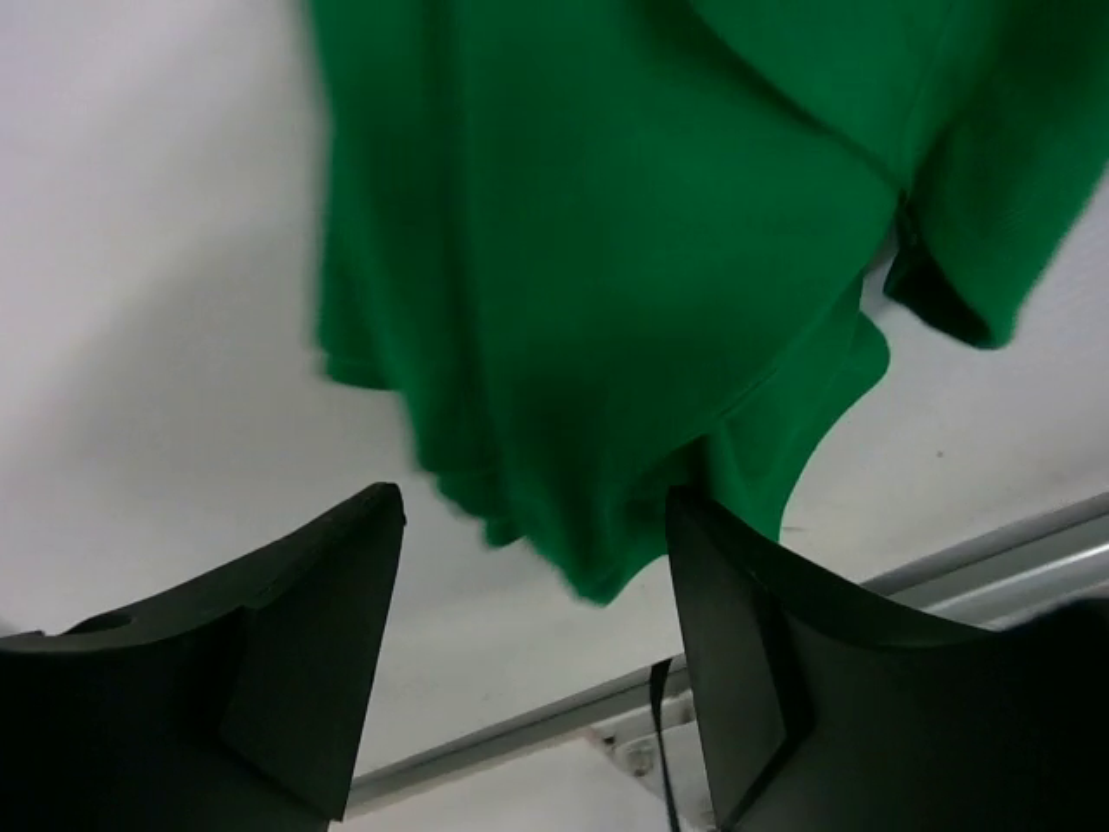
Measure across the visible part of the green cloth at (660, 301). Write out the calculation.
True size ≈ 14.6 cm
Opposite edges: (323, 301), (1021, 301)
Apparent size = 1021 − 323 = 698 px
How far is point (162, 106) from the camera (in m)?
0.137
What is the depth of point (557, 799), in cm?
29.2
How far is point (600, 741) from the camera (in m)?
0.268
